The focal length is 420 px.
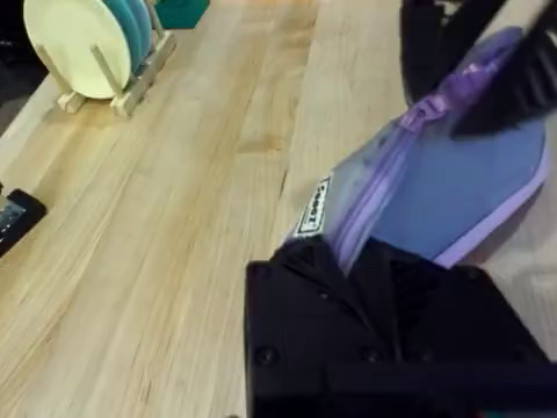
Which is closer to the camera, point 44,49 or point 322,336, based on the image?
point 322,336

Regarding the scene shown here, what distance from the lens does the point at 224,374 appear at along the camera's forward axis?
24.8cm

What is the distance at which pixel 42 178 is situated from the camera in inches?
14.92

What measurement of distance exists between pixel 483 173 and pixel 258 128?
195mm

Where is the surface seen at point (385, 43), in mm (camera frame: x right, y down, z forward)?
(103, -160, 423)

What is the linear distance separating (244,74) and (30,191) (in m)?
0.23

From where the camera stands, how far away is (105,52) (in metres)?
0.38

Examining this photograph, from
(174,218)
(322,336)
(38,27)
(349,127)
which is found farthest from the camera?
(38,27)

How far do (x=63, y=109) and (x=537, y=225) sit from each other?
0.44m

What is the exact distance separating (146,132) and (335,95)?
0.18m

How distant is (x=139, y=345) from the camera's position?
0.27 m

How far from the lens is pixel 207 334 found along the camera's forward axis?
0.867 ft

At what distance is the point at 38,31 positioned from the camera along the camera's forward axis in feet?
1.28

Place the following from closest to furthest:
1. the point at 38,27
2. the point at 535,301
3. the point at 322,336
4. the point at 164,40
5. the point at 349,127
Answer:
the point at 322,336
the point at 535,301
the point at 349,127
the point at 38,27
the point at 164,40

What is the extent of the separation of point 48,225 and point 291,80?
25.8cm

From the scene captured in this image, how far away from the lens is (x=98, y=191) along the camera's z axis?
14.07 inches

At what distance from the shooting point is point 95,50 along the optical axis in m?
0.37

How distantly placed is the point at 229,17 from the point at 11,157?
0.29 metres

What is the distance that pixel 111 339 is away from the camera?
271 millimetres

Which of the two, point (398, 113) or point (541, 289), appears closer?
point (541, 289)

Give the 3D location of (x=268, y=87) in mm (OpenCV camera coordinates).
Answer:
(-10, -117, 409)

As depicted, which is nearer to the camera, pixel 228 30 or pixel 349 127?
pixel 349 127

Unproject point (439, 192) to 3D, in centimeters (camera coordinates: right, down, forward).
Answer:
(8.1, -0.8, 22.4)
